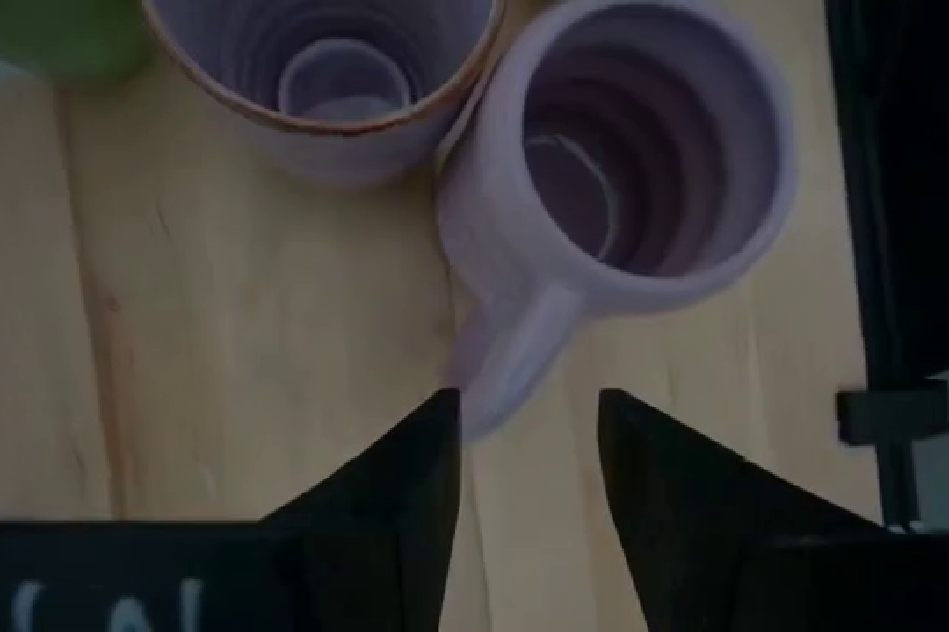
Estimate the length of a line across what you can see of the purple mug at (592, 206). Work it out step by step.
True span: about 6.9 cm
Endpoints: (503, 60), (655, 309)
Span in pixels = sqrt((655 - 503)^2 + (309 - 60)^2) = 292 px
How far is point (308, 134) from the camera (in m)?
0.128
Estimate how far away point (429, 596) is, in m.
0.076
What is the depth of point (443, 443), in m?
0.082
